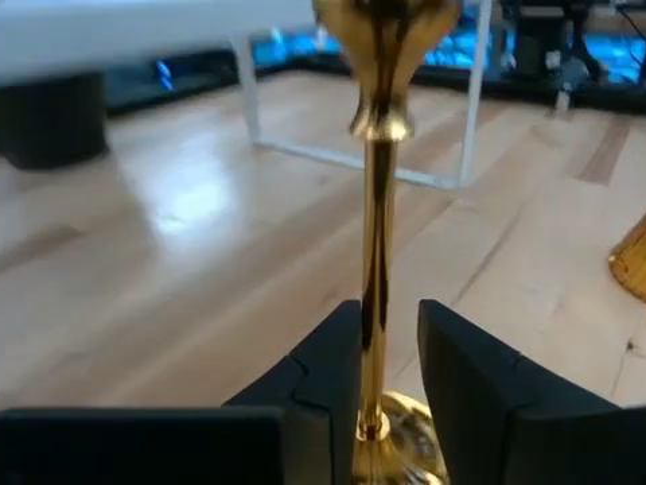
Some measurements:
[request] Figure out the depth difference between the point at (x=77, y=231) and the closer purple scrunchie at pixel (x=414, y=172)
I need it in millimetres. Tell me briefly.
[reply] There isn't a purple scrunchie in this view.
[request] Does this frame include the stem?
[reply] Yes.
